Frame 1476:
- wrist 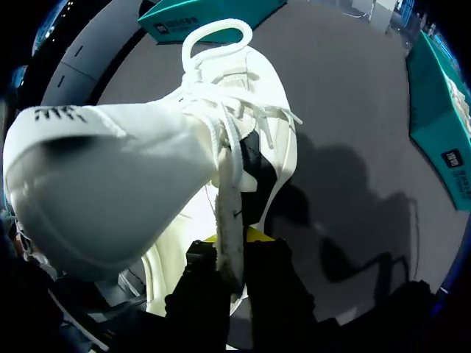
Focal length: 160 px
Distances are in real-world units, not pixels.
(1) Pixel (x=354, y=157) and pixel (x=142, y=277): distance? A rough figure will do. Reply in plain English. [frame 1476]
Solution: About 52cm apart.
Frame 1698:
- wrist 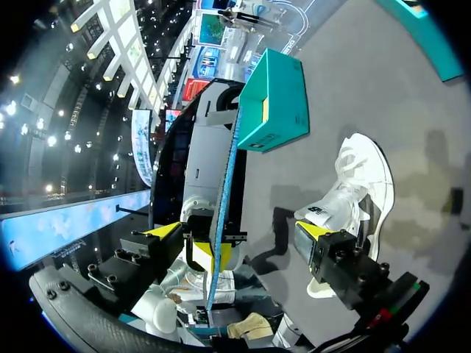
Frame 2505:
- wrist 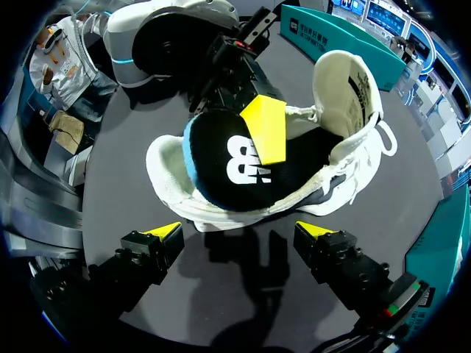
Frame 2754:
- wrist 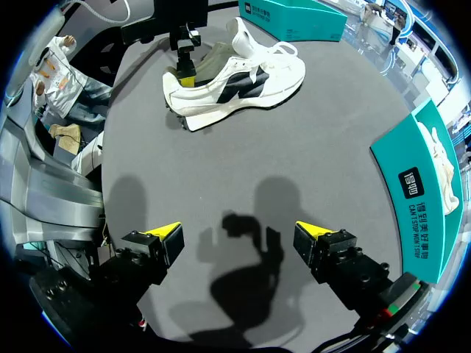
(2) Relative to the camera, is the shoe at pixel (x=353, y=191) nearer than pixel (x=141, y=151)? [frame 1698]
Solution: Yes.
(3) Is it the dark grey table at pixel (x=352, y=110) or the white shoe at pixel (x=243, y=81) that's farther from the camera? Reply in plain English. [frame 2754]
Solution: The dark grey table, I'd say.
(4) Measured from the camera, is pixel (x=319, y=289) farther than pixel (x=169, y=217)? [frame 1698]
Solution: No.
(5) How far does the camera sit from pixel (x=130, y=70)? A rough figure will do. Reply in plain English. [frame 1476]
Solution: Roughly 40cm from the viewpoint.
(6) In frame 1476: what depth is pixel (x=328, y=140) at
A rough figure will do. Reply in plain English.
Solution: I'd say 20cm.
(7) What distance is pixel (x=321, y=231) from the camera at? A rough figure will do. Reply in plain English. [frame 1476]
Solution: It's roughly 19cm from the lens.
